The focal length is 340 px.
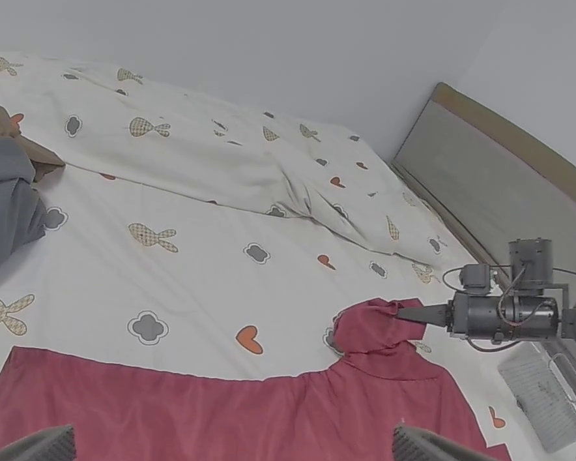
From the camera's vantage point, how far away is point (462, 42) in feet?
4.160

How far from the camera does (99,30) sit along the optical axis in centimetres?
79.7

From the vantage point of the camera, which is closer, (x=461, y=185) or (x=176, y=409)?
(x=176, y=409)

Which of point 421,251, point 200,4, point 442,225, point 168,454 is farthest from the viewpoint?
point 442,225

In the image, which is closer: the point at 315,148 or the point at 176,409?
the point at 176,409

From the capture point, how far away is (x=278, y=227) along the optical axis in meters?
0.671

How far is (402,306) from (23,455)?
461 millimetres

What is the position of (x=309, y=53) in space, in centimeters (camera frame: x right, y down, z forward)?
(8.6, -58.8, 108.6)

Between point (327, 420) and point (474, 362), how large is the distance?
0.406 m

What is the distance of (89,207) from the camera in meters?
0.468

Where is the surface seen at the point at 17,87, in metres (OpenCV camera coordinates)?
(-0.578, -0.338, 0.577)

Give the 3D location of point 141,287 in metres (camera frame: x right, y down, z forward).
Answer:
(-0.184, 0.071, 0.398)

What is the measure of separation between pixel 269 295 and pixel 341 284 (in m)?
0.160

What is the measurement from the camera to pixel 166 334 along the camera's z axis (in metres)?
0.362

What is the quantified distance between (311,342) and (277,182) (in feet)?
1.130

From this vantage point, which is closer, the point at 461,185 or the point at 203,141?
the point at 203,141

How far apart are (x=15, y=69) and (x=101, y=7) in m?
0.315

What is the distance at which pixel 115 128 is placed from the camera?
59.6 cm

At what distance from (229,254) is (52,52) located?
83.2 cm

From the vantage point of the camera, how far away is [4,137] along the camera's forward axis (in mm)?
320

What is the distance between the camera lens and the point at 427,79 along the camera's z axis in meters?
1.323

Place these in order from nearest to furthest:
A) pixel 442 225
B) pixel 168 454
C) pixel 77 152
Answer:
pixel 168 454, pixel 77 152, pixel 442 225

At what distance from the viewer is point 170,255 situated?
47.3 cm
